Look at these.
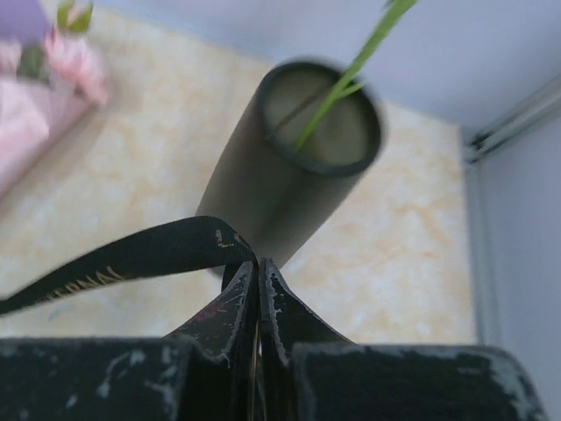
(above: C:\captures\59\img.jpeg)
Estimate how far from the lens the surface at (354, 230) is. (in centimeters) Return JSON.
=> {"result_cm": 42.9}
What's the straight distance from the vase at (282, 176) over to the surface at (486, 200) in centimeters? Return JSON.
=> {"result_cm": 45.3}
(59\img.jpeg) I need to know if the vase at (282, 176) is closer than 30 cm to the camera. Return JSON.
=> {"result": true}
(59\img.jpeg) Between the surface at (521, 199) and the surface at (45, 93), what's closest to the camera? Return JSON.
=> {"result": "surface at (45, 93)"}
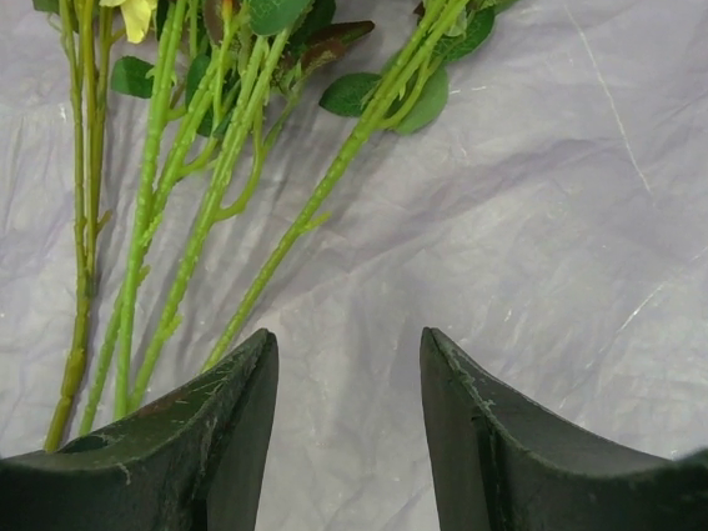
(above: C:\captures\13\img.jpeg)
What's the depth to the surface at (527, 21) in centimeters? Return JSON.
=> {"result_cm": 22.5}
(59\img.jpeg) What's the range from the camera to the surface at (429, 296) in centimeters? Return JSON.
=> {"result_cm": 42.6}
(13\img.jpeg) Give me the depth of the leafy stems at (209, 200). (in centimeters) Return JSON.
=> {"result_cm": 20.4}
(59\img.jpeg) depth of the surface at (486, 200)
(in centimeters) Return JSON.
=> {"result_cm": 54.1}
